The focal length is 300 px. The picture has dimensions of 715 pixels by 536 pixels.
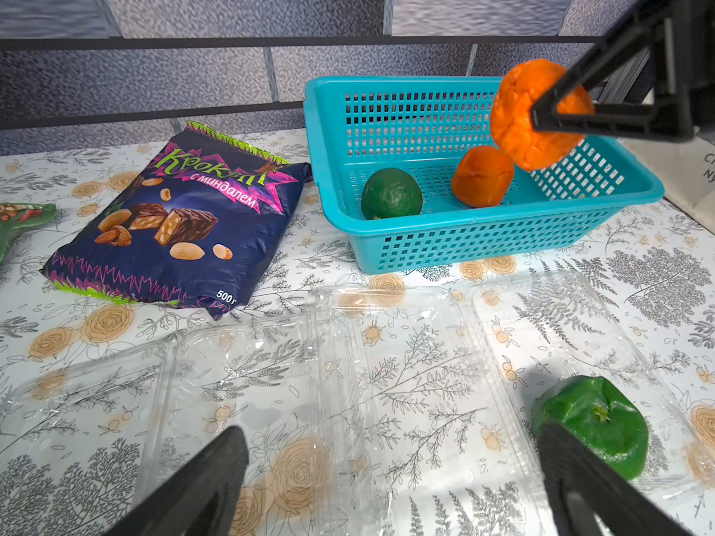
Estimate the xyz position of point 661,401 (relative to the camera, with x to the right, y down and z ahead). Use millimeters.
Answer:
(284, 117, 253)

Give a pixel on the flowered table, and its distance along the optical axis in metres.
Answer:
(652,287), 0.330 metres

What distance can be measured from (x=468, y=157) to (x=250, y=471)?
372 mm

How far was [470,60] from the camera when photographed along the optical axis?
1.736 feet

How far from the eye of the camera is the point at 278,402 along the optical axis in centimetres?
25.8

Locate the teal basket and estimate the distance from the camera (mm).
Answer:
(489, 241), 309 mm

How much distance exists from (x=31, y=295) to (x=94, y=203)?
12.1 cm

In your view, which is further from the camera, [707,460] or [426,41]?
[426,41]

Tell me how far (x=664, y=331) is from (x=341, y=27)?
1.831 ft

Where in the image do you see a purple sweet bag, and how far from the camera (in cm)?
(178, 218), 29.7 cm

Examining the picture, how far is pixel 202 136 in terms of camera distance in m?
0.387

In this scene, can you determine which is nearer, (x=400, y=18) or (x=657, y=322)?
(x=657, y=322)

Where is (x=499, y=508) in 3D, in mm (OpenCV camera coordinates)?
(105, 166, 212)

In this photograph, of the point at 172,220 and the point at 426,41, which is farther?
the point at 426,41

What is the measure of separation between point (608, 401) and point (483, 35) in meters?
0.567

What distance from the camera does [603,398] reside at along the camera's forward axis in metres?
0.198

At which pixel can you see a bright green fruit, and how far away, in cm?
(590, 427), 18.8 cm

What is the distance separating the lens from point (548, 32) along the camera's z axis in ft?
1.741

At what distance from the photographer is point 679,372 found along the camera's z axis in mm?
269

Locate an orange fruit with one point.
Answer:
(512, 92)

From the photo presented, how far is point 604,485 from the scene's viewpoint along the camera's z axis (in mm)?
61

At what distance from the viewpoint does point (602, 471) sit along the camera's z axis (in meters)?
0.065

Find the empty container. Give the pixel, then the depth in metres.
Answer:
(252, 367), 0.276 metres
